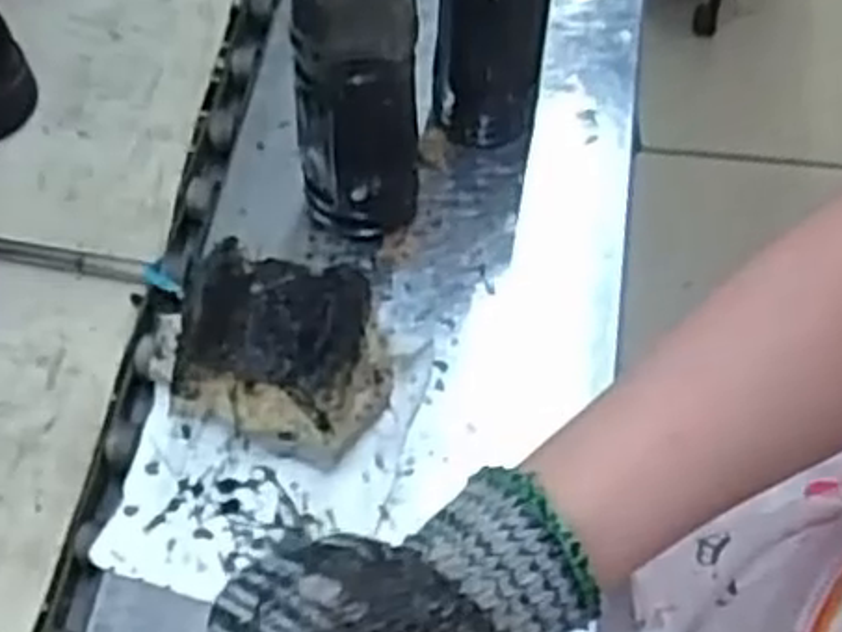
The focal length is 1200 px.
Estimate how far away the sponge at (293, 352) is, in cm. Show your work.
Endpoints: (279, 258), (279, 452)
Real span: about 9.3 cm
Apparent span = 452 - 258 = 194 px
Depth = focal length * real span / apparent span = 1200 * 9.3 / 194 = 57.5 cm
